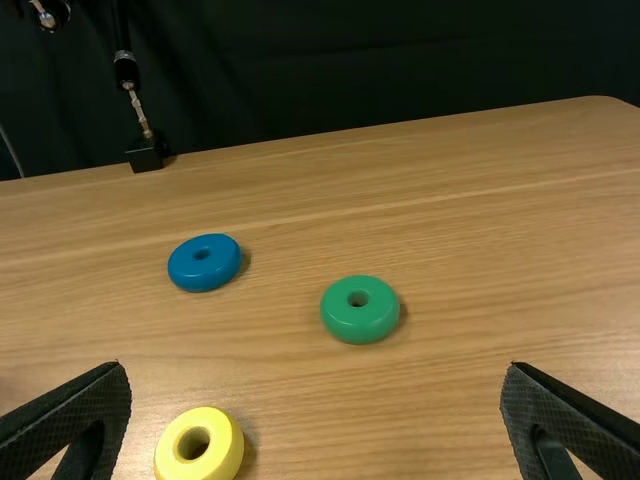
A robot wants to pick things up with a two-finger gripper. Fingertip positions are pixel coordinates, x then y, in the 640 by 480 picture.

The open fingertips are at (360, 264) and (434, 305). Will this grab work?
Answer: No

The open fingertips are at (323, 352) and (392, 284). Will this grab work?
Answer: Yes

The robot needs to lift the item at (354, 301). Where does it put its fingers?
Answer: [[307, 319], [413, 312]]

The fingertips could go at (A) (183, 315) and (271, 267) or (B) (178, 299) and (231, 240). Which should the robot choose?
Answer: B

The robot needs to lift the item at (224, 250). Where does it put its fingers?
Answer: [[159, 284], [251, 250]]

